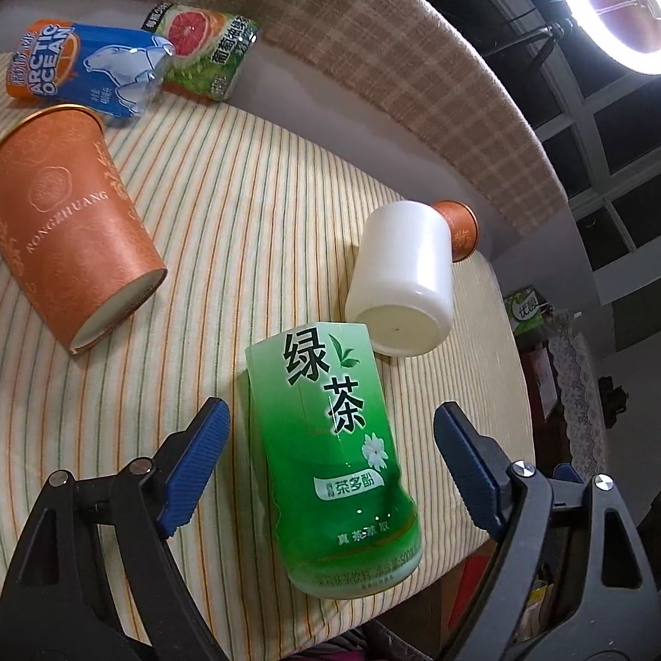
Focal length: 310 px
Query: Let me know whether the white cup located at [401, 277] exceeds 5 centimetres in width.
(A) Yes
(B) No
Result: (A) Yes
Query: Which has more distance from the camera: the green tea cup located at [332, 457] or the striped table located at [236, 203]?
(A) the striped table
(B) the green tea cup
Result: (A) the striped table
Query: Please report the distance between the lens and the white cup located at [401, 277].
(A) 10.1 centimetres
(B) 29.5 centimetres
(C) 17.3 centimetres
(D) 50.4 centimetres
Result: (C) 17.3 centimetres
